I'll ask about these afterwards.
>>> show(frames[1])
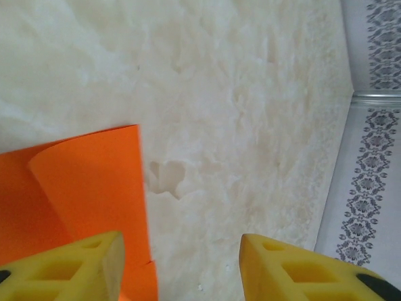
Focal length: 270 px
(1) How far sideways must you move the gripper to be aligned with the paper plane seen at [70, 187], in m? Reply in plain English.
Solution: The lateral shift required before the jaws line up with the paper plane seen at [70, 187] is 0.058 metres left.
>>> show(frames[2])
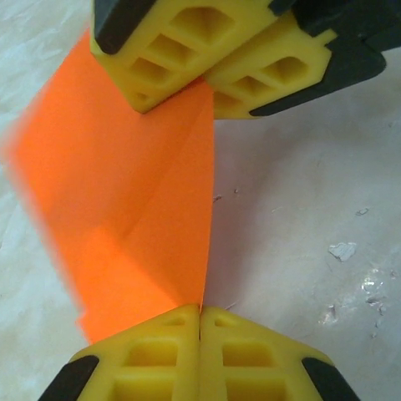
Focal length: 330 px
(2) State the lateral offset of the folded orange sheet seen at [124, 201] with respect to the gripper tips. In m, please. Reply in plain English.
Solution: In the left-right direction, the folded orange sheet seen at [124, 201] is displaced from the claw by 0.029 metres left.
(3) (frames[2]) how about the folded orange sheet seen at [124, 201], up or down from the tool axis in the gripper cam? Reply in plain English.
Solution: Going by the hand-eye camera, the hand must shift toward the folded orange sheet seen at [124, 201] up.
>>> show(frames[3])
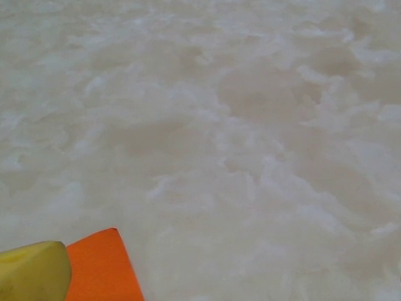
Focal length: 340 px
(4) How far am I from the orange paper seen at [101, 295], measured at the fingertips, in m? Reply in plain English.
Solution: The orange paper seen at [101, 295] sits 0.087 metres from the gripper's fingertips.
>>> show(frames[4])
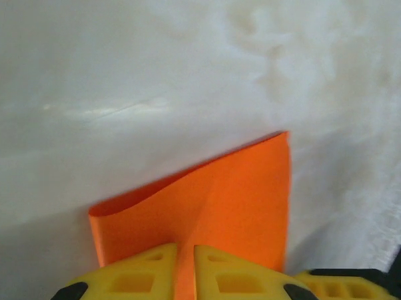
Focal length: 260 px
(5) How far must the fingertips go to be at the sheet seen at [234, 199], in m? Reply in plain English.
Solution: The Euclidean distance from the gripper fingertips to the sheet seen at [234, 199] is 0.031 metres.
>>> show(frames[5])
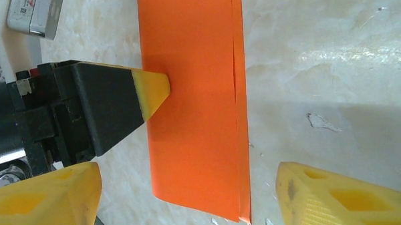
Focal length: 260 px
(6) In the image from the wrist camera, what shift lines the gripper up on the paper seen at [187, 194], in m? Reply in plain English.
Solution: The lateral and vertical move bringing the gripper in line with the paper seen at [187, 194] is 0.000 metres left and 0.109 metres down.
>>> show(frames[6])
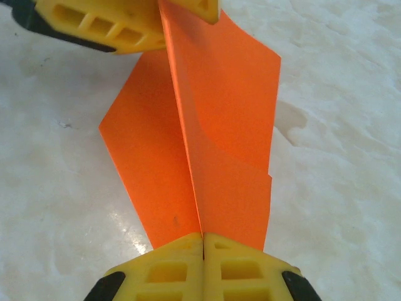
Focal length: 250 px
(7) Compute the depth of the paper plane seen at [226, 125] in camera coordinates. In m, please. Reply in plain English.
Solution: The paper plane seen at [226, 125] sits 0.141 metres from the camera.
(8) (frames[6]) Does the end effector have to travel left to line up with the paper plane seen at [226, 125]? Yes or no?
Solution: no
